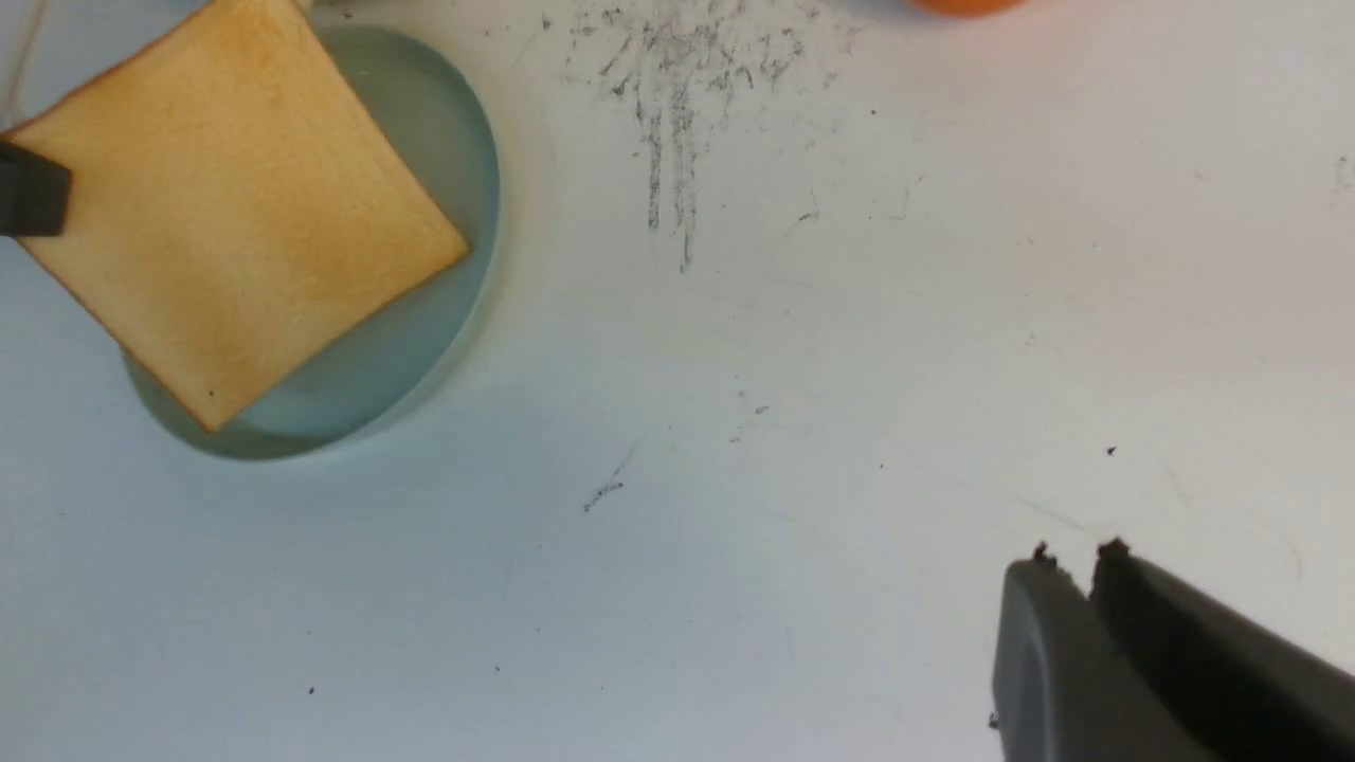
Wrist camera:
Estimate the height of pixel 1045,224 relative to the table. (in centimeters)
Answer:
0.0 cm.
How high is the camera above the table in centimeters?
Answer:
30.0 cm.
